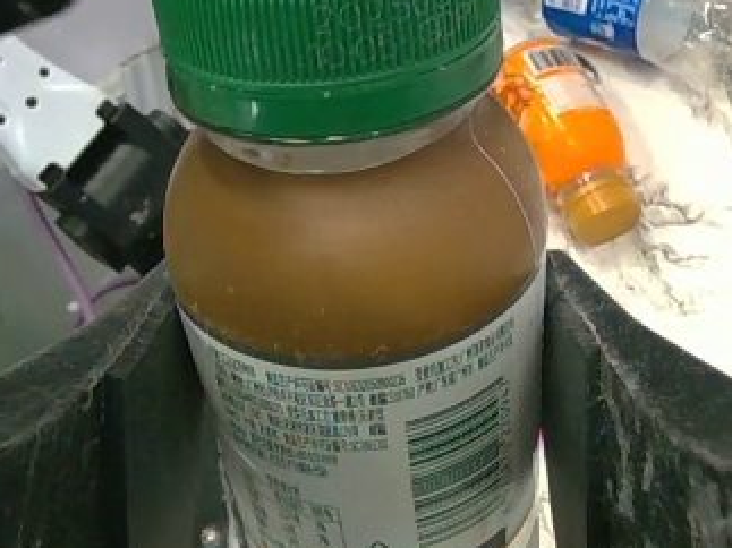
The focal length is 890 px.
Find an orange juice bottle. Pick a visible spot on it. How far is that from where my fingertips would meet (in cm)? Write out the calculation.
Where the fingertips would meet: at (386, 268), depth ≈ 14.9 cm
Orange juice bottle: at (542, 87), depth ≈ 50.0 cm
Ahead = object depth - fingertip depth = 50.0 - 14.9 = 35.1 cm
Right of the fingertips ≈ 7.4 cm
Down from the fingertips ≈ -5.6 cm
Distance = √(ahead² + right² + down²) = √(35.1² + 7.4² + (-5.6)²) = 36.3 cm
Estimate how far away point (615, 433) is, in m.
0.092
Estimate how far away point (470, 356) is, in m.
0.106
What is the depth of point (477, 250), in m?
0.103
